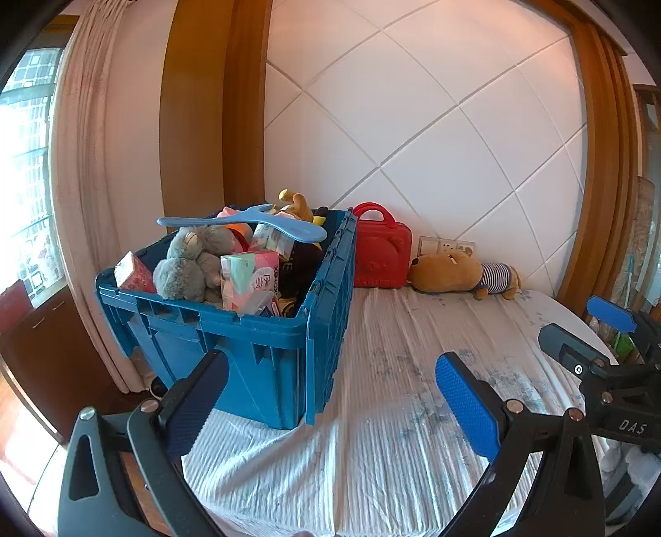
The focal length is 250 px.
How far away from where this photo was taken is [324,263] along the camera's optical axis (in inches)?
14.19

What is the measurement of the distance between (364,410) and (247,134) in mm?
885

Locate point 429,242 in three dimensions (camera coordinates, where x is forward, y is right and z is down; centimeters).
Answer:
(94.2, 39.6, -14.8)

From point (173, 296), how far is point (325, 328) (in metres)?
0.195

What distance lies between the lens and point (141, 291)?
0.959 feet

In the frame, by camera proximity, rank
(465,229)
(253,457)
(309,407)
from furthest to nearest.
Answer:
(465,229) > (253,457) > (309,407)

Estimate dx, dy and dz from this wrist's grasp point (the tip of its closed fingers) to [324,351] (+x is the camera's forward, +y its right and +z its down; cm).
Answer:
(16.6, -0.4, 5.1)

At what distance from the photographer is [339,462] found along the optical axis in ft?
1.167

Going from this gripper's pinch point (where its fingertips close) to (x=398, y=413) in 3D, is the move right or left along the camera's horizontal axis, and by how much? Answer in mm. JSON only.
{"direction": "right", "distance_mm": 142}

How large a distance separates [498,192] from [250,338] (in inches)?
40.80

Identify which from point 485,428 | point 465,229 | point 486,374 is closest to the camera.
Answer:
point 485,428

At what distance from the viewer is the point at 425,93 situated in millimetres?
688

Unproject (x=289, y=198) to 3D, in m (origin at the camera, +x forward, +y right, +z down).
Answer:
(0.540, -0.088, -0.181)

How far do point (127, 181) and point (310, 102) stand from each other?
102.1 centimetres

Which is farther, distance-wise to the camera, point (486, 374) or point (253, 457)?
point (486, 374)

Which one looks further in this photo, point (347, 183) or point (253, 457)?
point (347, 183)

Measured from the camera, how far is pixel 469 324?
2.334 feet

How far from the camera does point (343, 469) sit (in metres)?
0.344

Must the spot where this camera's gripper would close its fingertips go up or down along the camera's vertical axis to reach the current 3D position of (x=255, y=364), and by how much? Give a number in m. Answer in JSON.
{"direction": "down", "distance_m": 0.074}

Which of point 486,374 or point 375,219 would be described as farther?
point 375,219

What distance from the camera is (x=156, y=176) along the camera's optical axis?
0.942 m

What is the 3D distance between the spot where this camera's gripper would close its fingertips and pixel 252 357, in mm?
204

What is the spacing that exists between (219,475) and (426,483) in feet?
1.163

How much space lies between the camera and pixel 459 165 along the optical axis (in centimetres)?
79.6

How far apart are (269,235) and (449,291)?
77.1cm

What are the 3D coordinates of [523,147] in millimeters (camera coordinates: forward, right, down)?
(701, 799, -544)

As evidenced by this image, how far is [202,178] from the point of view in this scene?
0.765 m
